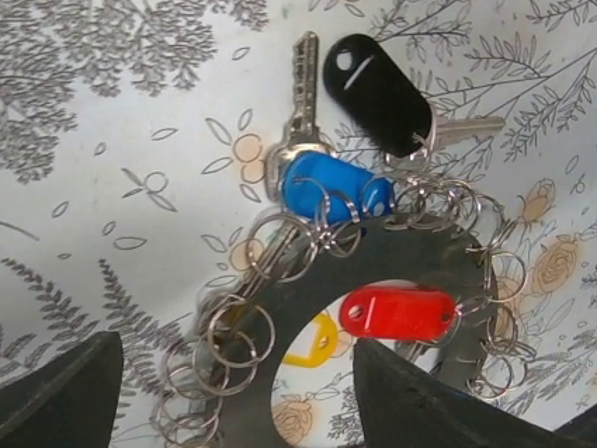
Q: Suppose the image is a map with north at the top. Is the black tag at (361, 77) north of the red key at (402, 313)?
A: yes
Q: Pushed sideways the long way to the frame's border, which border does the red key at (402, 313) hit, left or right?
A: left
